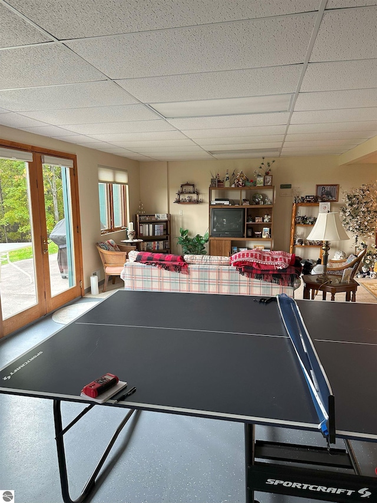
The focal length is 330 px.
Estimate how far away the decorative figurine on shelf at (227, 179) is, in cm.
719.1
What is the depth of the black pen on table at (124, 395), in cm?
132.1
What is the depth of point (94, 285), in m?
5.367
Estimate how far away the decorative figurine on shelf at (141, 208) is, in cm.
771.5
